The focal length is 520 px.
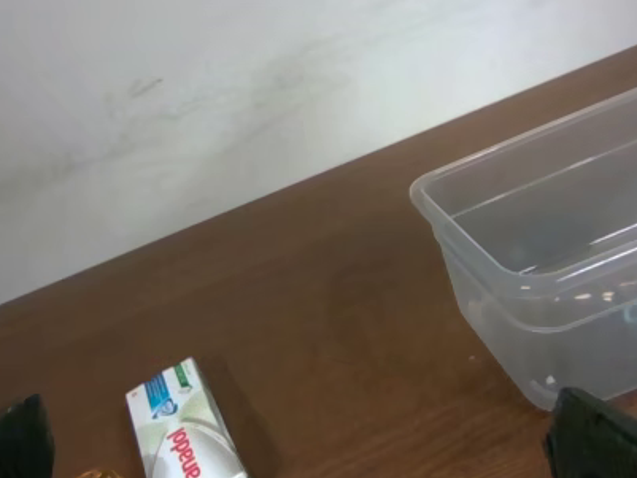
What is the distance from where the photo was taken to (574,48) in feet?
2.094

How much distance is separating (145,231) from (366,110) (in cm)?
30.7

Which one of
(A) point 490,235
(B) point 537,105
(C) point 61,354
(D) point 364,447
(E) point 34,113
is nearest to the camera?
(D) point 364,447

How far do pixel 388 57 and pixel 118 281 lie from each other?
40.0 centimetres

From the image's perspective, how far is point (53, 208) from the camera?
59.7cm

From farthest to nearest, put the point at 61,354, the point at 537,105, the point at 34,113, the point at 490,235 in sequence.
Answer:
1. the point at 537,105
2. the point at 34,113
3. the point at 61,354
4. the point at 490,235

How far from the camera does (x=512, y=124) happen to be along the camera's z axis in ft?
1.900

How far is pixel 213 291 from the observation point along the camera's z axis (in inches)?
19.17

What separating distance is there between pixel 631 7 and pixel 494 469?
0.618m

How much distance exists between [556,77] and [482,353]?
47.1 centimetres

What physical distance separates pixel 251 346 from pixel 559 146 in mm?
258

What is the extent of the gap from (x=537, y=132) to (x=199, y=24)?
1.252 ft

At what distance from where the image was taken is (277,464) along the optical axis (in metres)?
0.300

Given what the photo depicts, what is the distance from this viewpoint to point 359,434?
30.0 centimetres

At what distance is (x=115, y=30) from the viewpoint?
0.531 m

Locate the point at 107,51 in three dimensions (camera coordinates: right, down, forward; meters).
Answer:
(-0.224, -0.199, 0.537)

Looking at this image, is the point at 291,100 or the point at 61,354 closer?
the point at 61,354

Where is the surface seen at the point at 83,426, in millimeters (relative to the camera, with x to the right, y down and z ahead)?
(-178, 142, 384)

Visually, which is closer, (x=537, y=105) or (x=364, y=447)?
(x=364, y=447)

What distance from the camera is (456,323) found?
0.350m

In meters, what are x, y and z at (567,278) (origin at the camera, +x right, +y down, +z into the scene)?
(0.102, 0.016, 0.212)

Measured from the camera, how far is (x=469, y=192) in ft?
1.069
